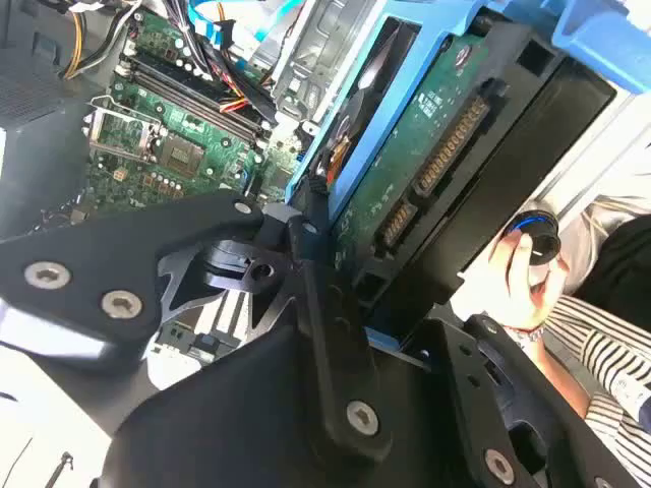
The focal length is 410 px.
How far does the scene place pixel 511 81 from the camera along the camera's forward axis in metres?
0.081

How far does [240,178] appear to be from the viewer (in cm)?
45.6

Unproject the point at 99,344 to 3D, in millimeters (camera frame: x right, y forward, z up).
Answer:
(-34, 60, -15)

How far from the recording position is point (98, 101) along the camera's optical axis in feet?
1.313

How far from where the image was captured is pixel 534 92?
0.080 m

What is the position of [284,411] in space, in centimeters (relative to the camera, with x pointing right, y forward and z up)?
(-0.6, 6.5, -2.7)

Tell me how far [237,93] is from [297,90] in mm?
107

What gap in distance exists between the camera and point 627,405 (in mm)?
669

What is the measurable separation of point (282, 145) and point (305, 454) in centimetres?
40.2

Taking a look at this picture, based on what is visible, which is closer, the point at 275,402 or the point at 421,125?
the point at 275,402

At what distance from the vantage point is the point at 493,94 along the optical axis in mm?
84

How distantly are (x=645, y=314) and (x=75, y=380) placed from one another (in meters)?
0.852

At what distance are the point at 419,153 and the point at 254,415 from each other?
7.1cm

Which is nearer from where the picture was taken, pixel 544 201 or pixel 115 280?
pixel 115 280

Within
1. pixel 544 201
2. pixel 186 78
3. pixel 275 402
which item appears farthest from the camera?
pixel 544 201

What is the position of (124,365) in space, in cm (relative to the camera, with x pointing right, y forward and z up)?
(-3.2, 6.4, -2.0)

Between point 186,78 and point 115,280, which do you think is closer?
point 115,280

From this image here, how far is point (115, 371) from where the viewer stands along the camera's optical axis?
6.4 cm

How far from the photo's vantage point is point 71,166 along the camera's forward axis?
0.423 metres

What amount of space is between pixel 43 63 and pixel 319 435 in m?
0.484

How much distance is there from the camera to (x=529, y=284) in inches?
19.28

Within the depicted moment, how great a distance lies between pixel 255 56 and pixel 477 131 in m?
0.364

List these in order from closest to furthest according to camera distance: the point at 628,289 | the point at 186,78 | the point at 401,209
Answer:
the point at 401,209 → the point at 186,78 → the point at 628,289
